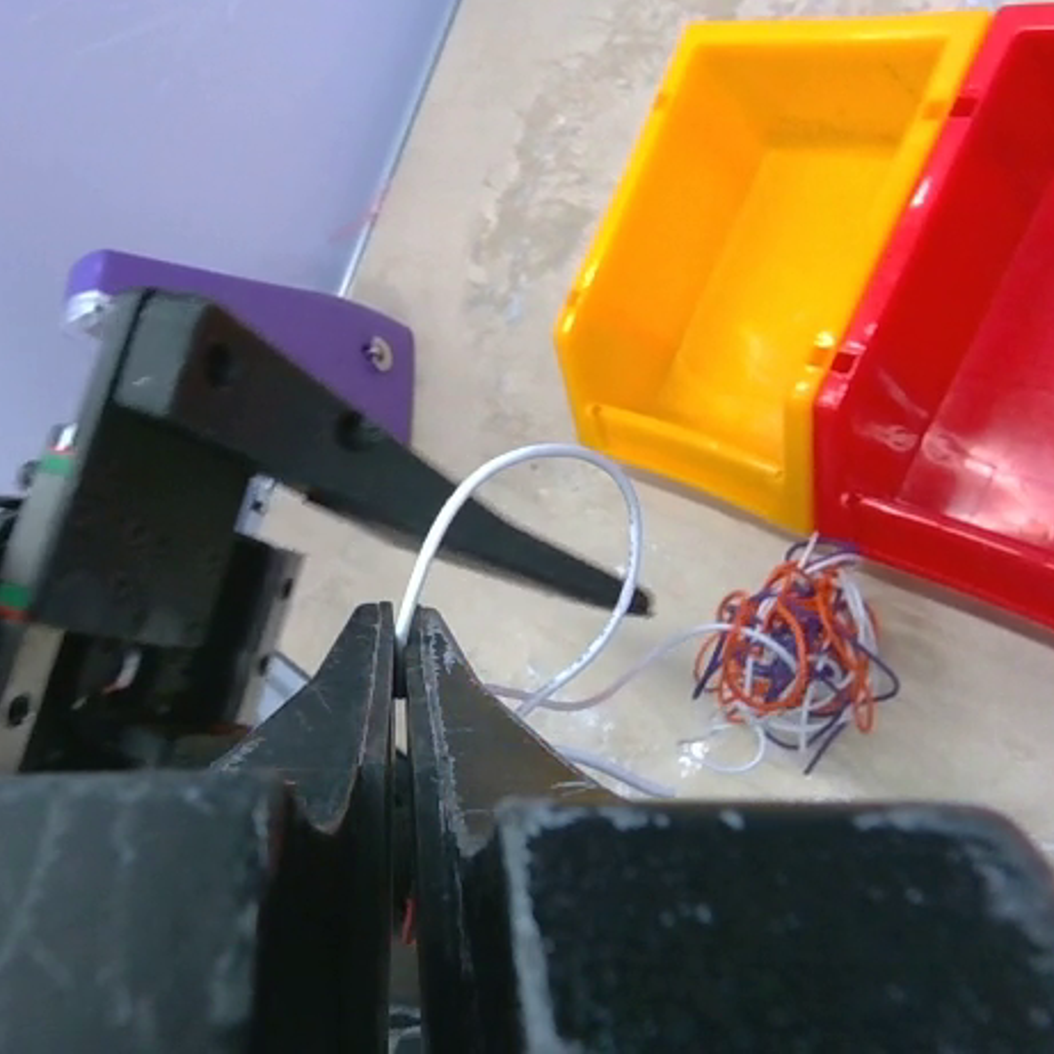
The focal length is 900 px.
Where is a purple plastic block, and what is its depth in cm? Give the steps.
Location: (339, 339)
Edges: (95, 251), (412, 386)
Size in the image = √((412 − 95)² + (386 − 251)²) = 345 px
Real size ≈ 19.8 cm
Depth = focal length × real size ÷ size in the image = 900 × 19.8 ÷ 345 = 51.7 cm
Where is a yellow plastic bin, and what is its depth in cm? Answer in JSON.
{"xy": [787, 138], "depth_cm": 40.7}
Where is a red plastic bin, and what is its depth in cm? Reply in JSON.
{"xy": [970, 408], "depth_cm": 33.8}
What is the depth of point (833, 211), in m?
0.391
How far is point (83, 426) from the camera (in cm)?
15.3
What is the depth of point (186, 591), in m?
0.180
